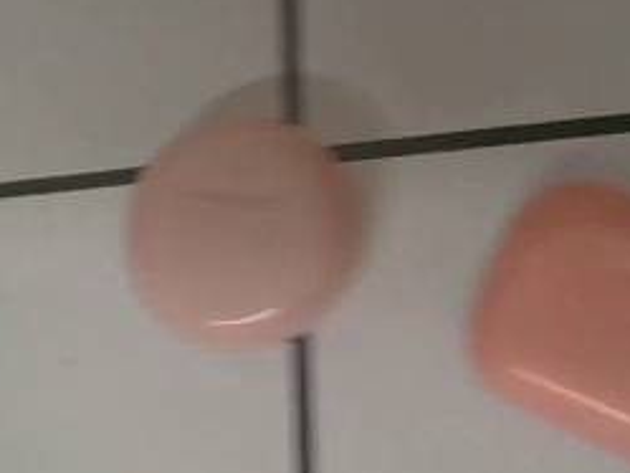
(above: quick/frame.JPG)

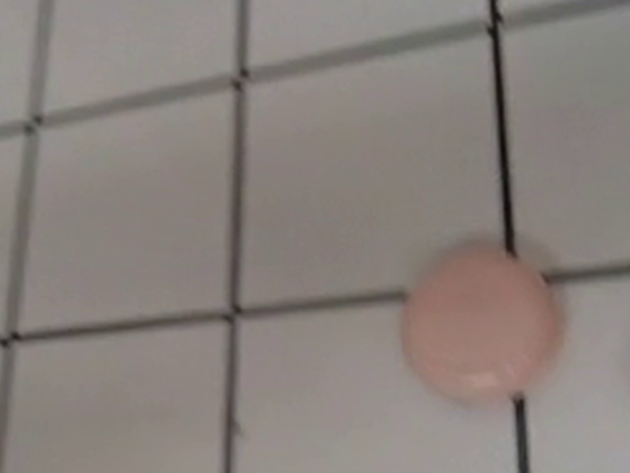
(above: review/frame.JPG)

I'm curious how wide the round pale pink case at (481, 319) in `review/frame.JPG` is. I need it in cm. About 4.8 centimeters.
